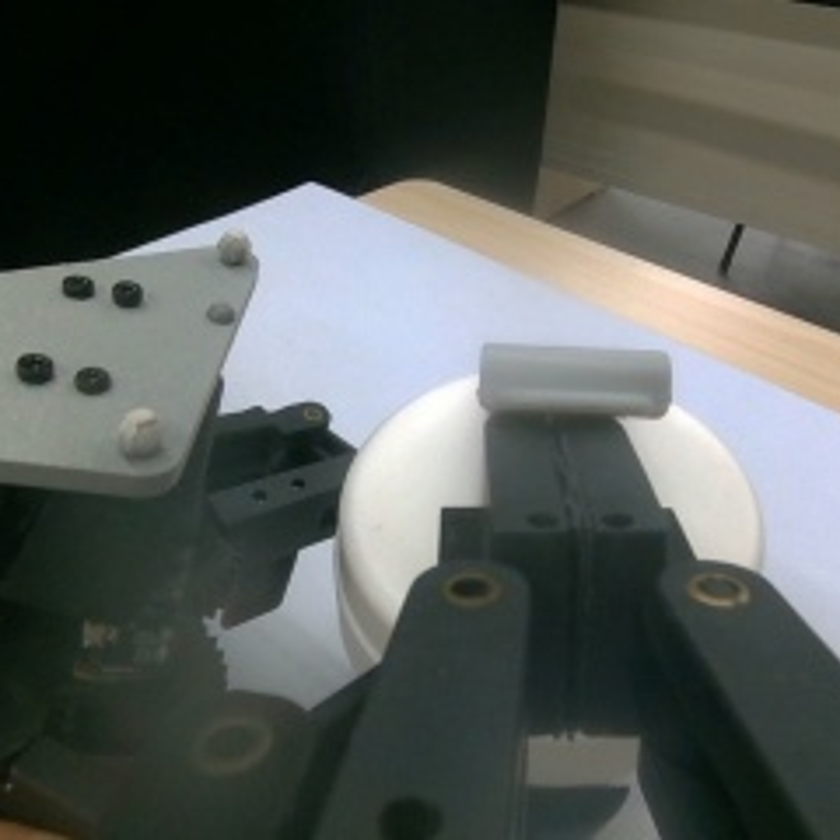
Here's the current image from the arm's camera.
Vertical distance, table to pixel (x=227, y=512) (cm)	9.5
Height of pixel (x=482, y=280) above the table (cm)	0.0
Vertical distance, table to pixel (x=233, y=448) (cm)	9.6
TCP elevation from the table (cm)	13.8
